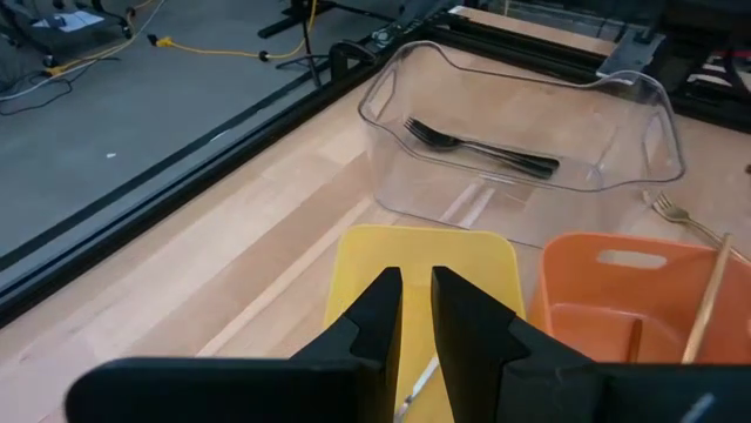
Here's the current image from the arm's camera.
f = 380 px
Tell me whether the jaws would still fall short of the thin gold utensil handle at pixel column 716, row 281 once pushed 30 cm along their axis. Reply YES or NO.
NO.
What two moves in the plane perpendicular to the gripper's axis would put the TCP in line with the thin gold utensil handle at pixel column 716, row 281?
20.9 cm to the right; 6.8 cm down.
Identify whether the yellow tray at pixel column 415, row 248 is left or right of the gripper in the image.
Right.
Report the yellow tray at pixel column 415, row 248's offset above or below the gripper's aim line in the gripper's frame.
7.1 cm down.
